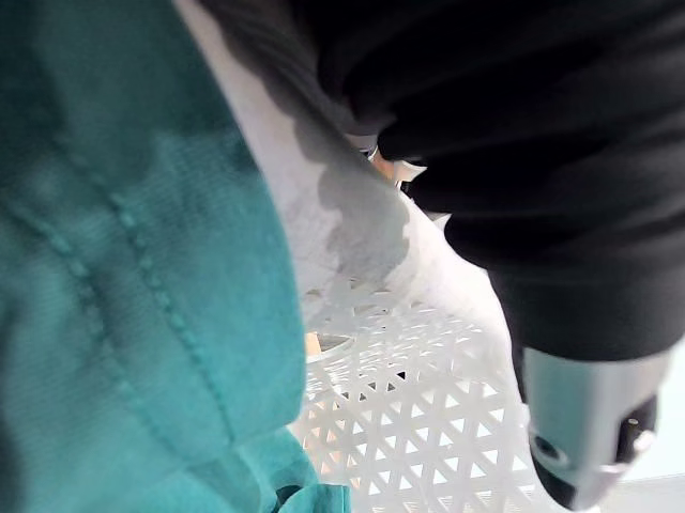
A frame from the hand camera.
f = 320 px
front-most of the teal cloth at 118,300, the spot at pixel 622,435 ... The teal cloth at 118,300.
the spot at pixel 611,397 depth estimate ... 0.072 metres.
the spot at pixel 652,148 camera depth ... 0.043 metres.
estimated depth of the spot at pixel 533,26 ... 0.037 metres.
more remote of the spot at pixel 558,252 and the spot at pixel 453,459 ... The spot at pixel 453,459.
the spot at pixel 456,416 distance from viewpoint ... 0.149 metres.
